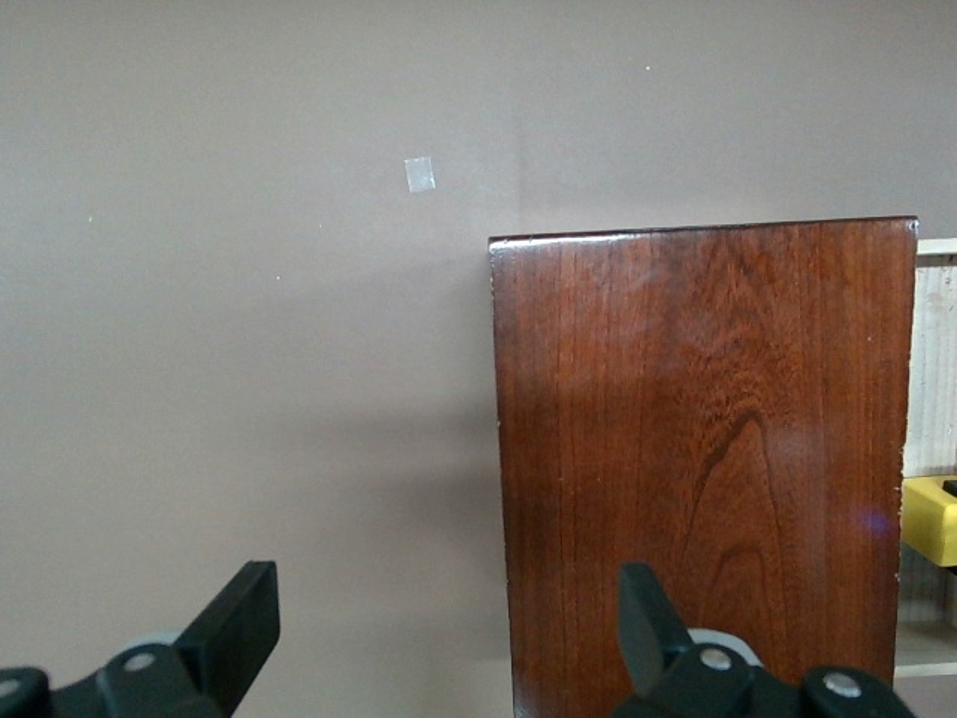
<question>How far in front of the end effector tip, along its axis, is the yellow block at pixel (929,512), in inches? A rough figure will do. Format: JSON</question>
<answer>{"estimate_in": 10}</answer>
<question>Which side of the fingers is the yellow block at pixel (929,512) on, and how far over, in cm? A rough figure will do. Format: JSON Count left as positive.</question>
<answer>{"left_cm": -34}</answer>
